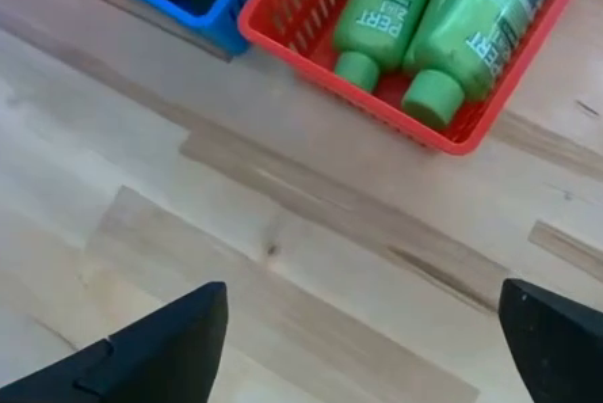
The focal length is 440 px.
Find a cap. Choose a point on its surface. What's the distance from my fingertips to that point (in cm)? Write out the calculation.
Where the fingertips would meet: at (374, 306), depth ≈ 10.9 cm
Cap: at (432, 101), depth ≈ 17.8 cm
Ahead = object depth − fingertip depth = 17.8 − 10.9 = 6.9 cm
Right of the fingertips ≈ 3.0 cm
Down from the fingertips ≈ -7.1 cm
Total distance = √(ahead² + right² + down²) = √(6.9² + 3.0² + (-7.1)²) = 10.3 cm
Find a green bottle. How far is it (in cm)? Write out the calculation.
Position in the image: (465, 49)
Opposite edges: (436, 25), (503, 66)
Apparent size = √((503 − 436)² + (66 − 25)²) = 79 px
True size ≈ 3.2 cm
Depth = focal length × true size ÷ apparent size = 440 × 3.2 ÷ 79 = 17.8 cm
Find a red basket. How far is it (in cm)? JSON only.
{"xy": [287, 19], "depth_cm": 20.8}
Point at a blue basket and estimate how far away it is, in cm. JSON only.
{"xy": [216, 26], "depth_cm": 19.1}
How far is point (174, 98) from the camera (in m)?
0.247
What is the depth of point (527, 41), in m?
0.173
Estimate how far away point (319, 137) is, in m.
0.235
